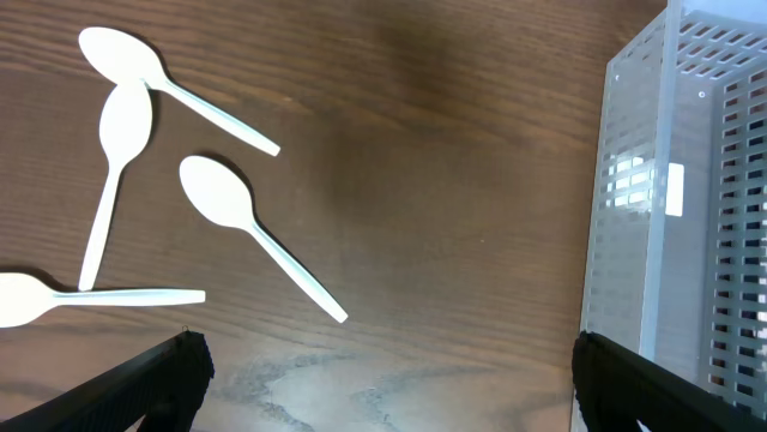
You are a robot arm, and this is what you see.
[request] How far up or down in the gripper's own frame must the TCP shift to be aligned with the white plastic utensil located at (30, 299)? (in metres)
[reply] 0.104 m down
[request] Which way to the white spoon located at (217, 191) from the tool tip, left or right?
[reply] left
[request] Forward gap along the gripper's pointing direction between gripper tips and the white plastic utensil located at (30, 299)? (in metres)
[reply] 0.152 m
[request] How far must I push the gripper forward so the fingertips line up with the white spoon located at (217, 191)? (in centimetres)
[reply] 20.5 cm
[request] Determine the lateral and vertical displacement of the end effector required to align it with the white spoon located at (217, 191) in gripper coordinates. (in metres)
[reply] 0.129 m left, 0.041 m down
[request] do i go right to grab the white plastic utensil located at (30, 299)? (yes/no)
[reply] no
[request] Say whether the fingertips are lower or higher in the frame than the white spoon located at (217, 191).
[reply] lower
